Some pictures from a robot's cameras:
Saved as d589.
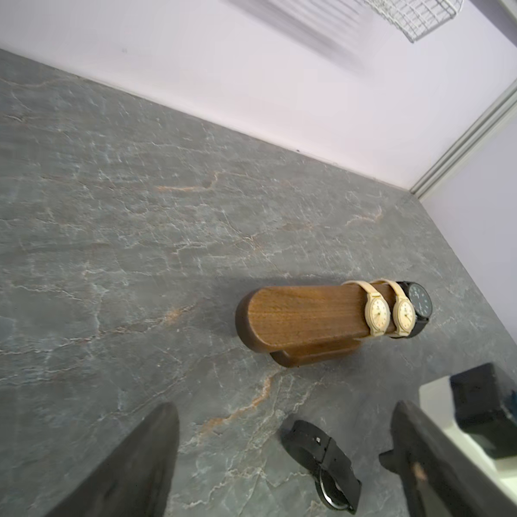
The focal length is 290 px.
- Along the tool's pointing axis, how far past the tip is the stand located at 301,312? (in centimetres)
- ~13.9 centimetres
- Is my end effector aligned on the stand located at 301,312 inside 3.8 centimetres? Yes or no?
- no
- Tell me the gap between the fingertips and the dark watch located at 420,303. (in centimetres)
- ~29.3 centimetres
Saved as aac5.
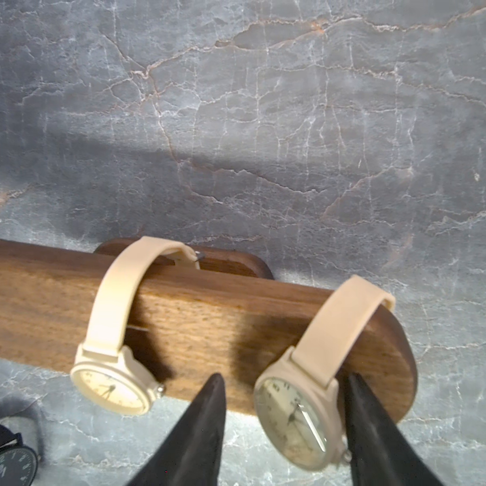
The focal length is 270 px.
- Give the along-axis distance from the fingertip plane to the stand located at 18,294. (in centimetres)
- ~2.6 centimetres
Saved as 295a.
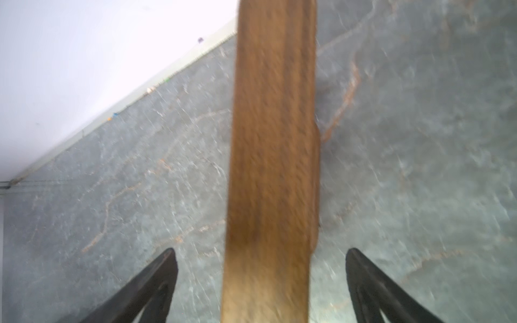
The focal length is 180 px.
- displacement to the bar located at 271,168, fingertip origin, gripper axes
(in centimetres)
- right 0.5 centimetres; up 4.0 centimetres; forward 2.1 centimetres
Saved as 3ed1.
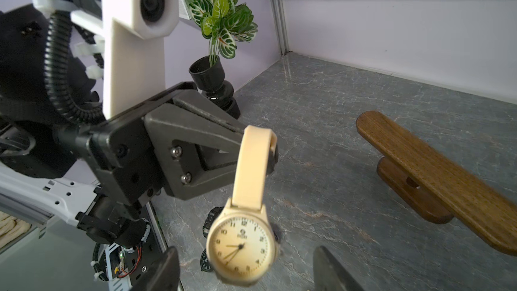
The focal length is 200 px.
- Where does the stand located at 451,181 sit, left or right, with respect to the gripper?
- right
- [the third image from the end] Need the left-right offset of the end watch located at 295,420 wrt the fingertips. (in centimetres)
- right 0.3 centimetres
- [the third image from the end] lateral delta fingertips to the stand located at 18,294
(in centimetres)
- left 10.9 centimetres
